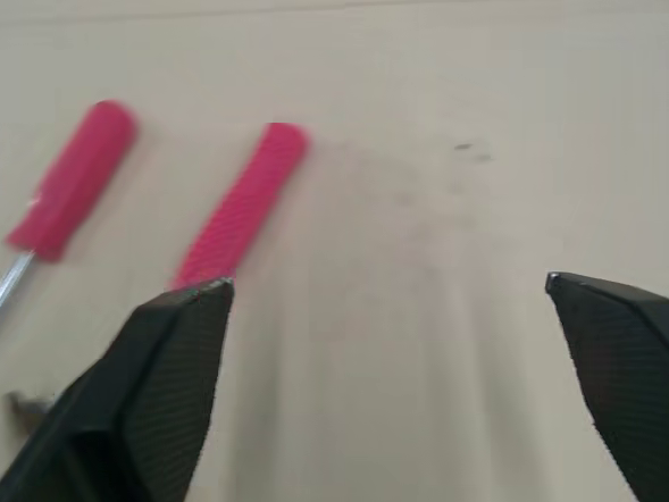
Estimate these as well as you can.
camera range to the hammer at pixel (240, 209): 187mm
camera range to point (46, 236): 199mm
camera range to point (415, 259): 184mm
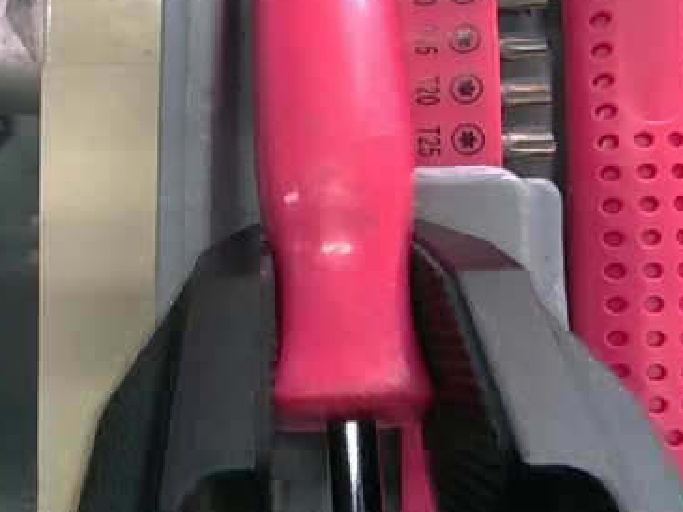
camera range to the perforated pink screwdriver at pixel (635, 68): 113mm
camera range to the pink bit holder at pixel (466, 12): 114mm
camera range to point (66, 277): 125mm
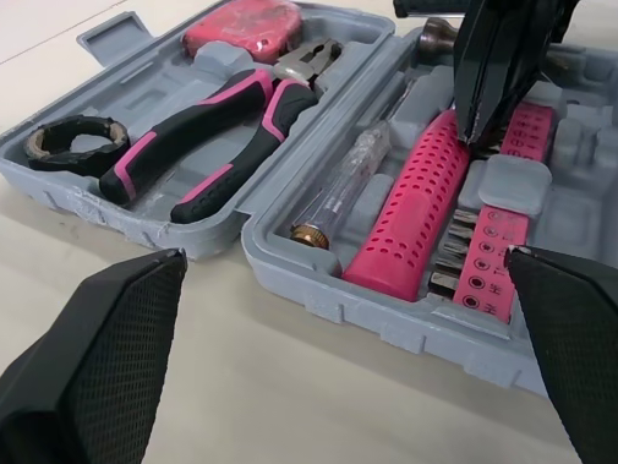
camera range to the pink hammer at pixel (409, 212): 164mm
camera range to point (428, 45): 255mm
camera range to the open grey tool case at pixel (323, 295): 145mm
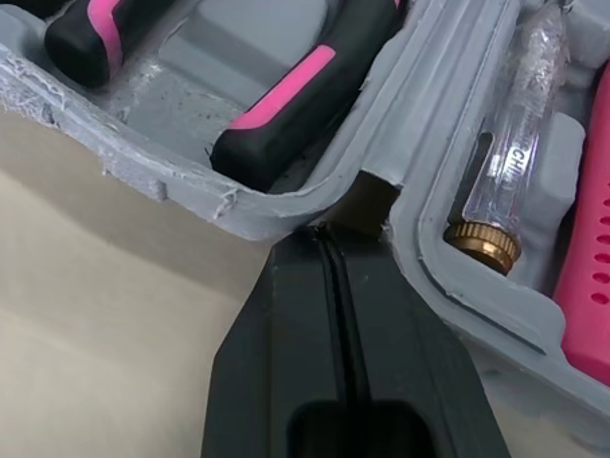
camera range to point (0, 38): 87mm
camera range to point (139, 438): 87mm
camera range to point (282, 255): 83mm
